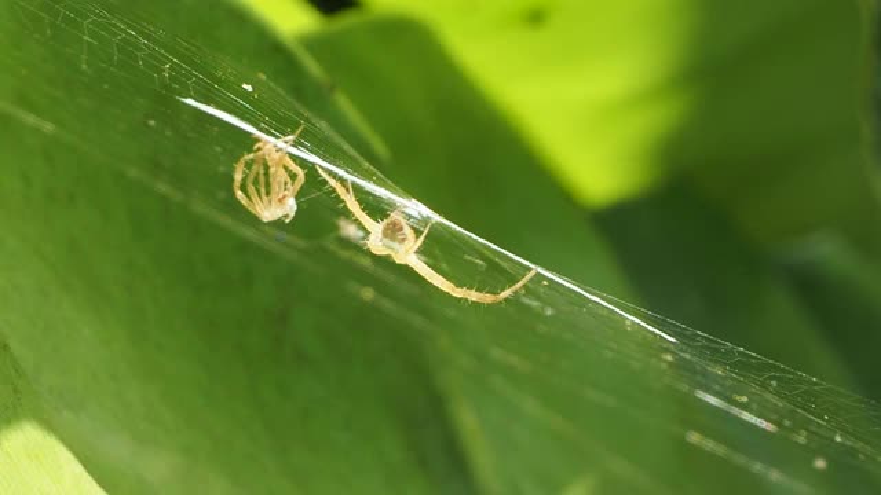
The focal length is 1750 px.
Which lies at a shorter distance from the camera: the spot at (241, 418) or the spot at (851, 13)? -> The spot at (241, 418).
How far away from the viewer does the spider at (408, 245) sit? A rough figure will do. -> Approx. 156 millimeters.
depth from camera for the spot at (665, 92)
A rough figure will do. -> Approx. 228 millimeters.
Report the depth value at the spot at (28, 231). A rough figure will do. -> Approx. 152 millimeters.
